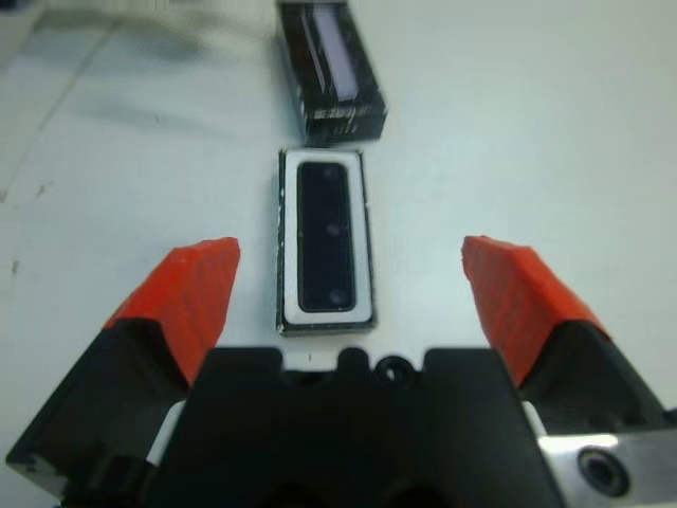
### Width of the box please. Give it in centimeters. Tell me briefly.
About 4.7 centimeters across.

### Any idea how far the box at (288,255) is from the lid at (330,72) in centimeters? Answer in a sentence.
They're about 12.5 centimeters apart.

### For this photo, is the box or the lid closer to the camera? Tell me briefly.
the box

